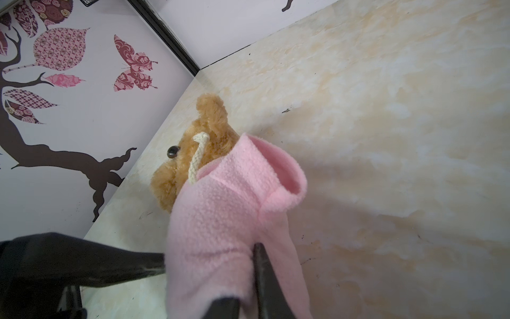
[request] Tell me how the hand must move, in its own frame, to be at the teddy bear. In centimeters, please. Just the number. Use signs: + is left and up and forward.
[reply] [3.3, 2.9, 10.6]
